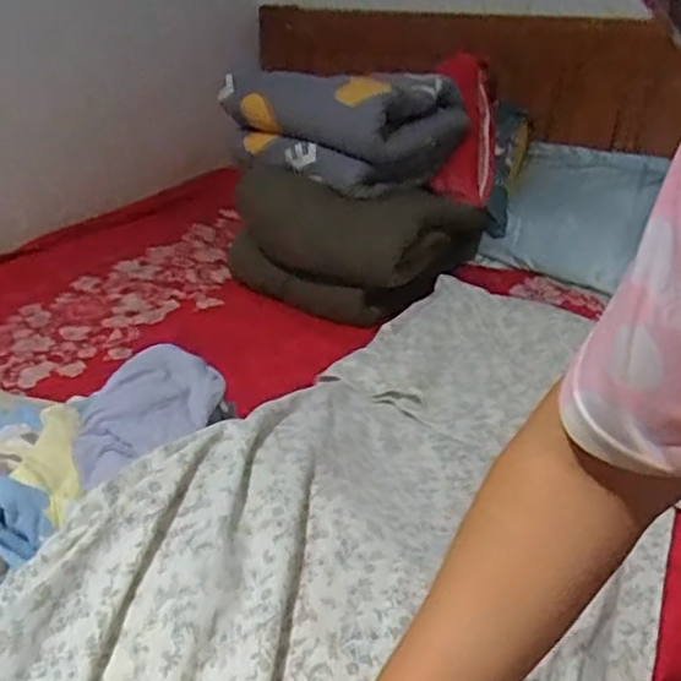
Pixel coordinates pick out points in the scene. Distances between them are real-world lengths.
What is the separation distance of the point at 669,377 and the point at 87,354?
1357 mm

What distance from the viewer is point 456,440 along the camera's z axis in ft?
3.956

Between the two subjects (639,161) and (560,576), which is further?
(639,161)

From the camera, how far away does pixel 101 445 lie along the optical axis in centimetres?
81.3

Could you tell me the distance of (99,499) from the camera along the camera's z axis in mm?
730

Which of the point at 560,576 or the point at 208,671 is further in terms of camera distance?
the point at 208,671

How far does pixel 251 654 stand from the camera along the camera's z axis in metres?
0.667

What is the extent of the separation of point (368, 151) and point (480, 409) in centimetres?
60.1

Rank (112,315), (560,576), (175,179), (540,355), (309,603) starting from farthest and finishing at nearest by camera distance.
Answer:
(175,179) → (112,315) → (540,355) → (309,603) → (560,576)

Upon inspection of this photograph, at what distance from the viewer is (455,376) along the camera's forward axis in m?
1.365

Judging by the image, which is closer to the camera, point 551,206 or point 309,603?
point 309,603

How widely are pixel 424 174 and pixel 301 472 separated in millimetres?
1059

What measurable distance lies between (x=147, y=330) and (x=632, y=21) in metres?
1.451

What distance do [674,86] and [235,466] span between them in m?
1.534

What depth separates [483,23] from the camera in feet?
5.797

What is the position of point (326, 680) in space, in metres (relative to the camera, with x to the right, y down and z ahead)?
(-0.013, 0.325, 0.684)

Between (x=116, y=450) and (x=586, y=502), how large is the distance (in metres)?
0.565

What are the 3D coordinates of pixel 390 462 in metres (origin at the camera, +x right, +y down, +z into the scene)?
(0.077, 0.189, 1.113)

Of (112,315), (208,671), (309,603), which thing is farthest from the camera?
(112,315)

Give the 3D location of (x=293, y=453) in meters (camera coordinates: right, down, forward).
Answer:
(-0.061, 0.146, 0.921)

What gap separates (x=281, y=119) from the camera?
63.67 inches

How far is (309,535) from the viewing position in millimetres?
829

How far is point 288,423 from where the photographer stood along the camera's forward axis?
1.017 meters
